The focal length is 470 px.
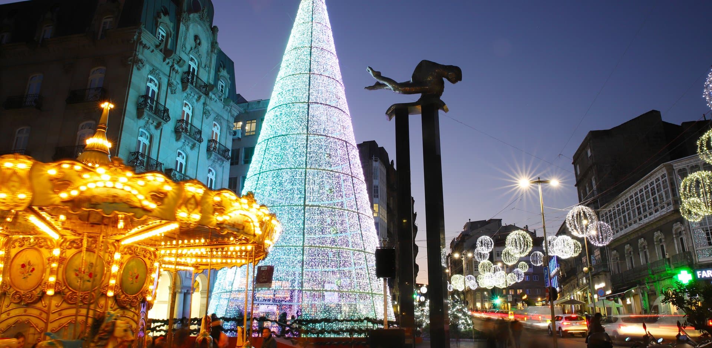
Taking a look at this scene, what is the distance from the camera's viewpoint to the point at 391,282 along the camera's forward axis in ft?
82.5

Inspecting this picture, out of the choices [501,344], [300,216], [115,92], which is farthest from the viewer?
[115,92]

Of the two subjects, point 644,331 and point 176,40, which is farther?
point 176,40

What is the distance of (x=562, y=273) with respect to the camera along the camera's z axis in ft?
219

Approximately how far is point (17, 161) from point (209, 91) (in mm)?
21284

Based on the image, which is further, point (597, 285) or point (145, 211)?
point (597, 285)

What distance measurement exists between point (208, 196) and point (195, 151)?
61.8 feet

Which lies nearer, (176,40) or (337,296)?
(337,296)

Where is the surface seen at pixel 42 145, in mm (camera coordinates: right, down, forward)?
(-15346, -1405, 23109)

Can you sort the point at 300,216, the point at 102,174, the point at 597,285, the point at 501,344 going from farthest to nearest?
the point at 597,285
the point at 300,216
the point at 501,344
the point at 102,174

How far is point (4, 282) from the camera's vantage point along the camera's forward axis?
10.4 m

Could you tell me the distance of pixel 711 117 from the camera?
1236 centimetres

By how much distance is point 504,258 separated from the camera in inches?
1209

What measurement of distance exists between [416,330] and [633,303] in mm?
27180

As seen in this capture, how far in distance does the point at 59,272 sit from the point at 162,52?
17249 mm

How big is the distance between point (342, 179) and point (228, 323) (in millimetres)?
6851

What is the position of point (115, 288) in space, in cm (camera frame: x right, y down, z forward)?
(-578, 275, 1134)

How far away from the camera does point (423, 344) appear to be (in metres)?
20.2

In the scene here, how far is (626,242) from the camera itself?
3988 cm

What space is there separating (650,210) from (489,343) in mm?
25869

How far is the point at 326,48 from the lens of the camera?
20688 millimetres

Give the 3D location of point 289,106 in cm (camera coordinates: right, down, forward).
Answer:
(-276, -279, 1958)

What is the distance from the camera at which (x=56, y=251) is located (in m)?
10.8
